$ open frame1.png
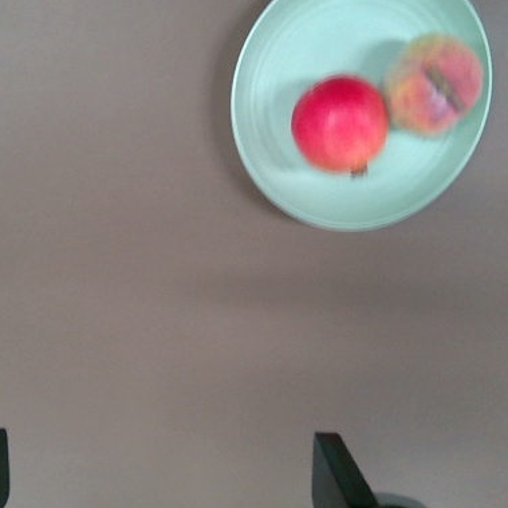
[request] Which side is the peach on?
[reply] right
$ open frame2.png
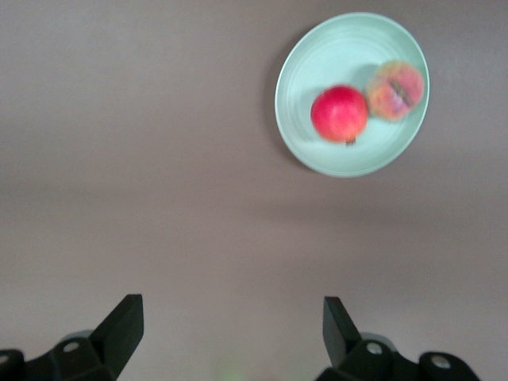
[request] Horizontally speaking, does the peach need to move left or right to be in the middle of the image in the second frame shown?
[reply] left
